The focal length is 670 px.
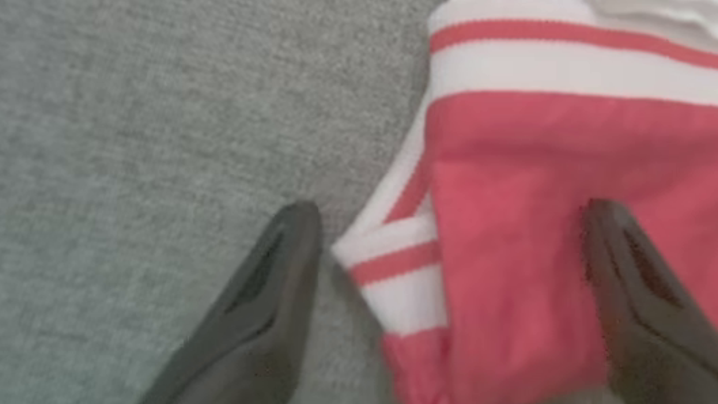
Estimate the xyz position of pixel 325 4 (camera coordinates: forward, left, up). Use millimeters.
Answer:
(110, 5, 33)

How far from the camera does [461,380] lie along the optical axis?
0.089m

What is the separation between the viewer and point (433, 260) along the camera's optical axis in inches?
3.83

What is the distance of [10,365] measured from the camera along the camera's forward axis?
0.088 metres

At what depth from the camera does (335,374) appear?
0.095 m

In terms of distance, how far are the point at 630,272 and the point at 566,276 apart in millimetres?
15

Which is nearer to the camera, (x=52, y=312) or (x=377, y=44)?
(x=52, y=312)

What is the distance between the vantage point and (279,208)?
9.9 cm

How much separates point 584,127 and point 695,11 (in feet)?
0.113

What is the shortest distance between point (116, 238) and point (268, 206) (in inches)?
0.80

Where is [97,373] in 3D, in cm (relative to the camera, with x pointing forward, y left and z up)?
(9.0, 3.3, -2.2)

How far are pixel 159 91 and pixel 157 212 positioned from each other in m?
0.018

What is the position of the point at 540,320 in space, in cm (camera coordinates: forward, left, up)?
(9.7, -2.7, -1.8)

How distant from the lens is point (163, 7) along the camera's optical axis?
104 mm

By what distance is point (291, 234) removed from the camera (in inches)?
3.65

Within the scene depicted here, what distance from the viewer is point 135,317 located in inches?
3.62

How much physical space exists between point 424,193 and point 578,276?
0.027m

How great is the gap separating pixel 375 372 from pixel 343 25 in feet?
0.182

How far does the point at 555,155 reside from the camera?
4.06 inches
